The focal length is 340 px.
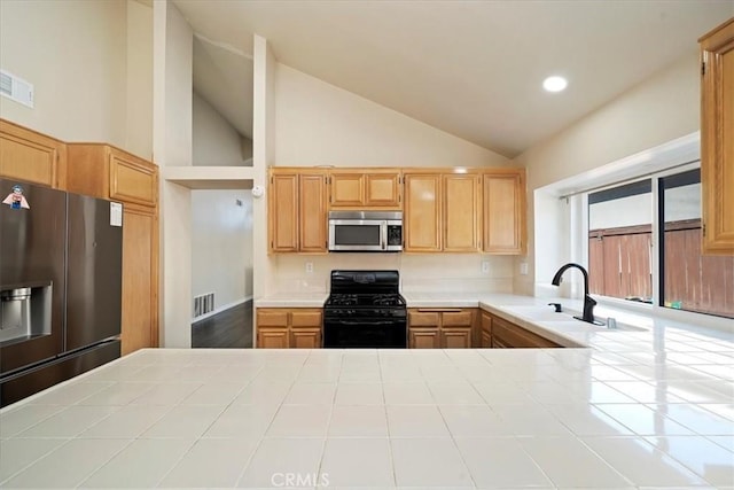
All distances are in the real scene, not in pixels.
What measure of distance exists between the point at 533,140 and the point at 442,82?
102cm

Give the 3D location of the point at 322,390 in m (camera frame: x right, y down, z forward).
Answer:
(-0.13, 0.43, 0.98)

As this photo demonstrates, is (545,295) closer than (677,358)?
No

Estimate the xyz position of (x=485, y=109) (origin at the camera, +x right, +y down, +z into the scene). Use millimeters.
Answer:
(992, -1131, 2809)

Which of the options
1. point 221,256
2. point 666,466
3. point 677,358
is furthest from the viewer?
point 221,256

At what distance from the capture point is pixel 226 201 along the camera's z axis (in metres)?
6.39

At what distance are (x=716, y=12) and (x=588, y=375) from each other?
1.65m

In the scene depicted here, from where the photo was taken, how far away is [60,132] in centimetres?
247

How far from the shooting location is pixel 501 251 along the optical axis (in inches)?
129

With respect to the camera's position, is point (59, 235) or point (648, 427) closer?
point (648, 427)

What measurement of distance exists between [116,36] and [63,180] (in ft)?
5.73

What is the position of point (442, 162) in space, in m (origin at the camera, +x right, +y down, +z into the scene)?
(0.80, -0.88, 3.60)

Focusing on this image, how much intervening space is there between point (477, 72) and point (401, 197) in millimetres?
1238

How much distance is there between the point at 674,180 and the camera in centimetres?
214

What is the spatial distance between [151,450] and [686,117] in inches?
96.1

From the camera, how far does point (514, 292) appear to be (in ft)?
11.5

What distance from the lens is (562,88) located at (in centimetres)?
220

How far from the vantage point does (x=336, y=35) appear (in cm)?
266

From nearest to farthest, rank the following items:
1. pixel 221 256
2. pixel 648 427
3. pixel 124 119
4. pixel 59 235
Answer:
pixel 648 427 < pixel 59 235 < pixel 124 119 < pixel 221 256

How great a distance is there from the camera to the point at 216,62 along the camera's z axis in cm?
390

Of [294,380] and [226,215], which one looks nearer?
[294,380]

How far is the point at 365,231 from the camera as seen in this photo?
319 centimetres

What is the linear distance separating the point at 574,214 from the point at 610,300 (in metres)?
0.83
